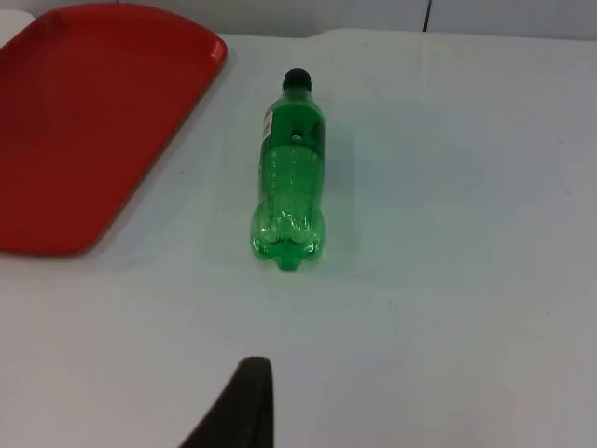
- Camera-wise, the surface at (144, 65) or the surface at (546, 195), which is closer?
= surface at (546, 195)
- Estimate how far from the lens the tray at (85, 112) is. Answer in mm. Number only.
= 618
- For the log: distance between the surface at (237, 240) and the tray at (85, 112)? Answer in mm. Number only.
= 250
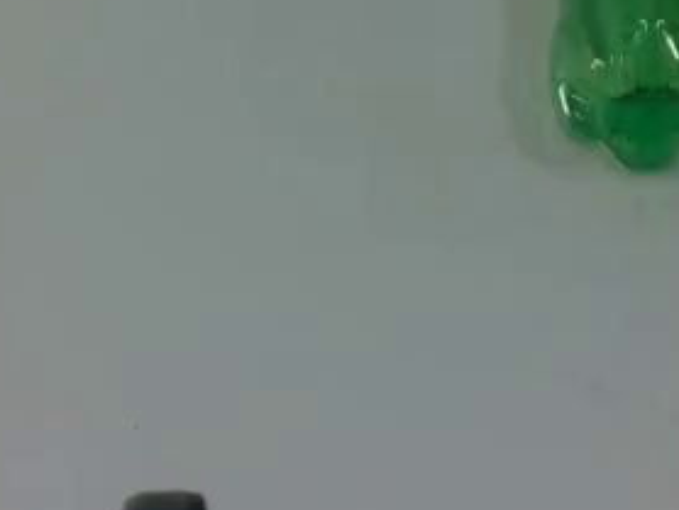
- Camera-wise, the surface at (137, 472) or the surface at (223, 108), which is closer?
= surface at (137, 472)
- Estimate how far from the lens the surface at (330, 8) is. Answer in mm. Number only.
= 561
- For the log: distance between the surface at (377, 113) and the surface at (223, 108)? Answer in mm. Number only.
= 55
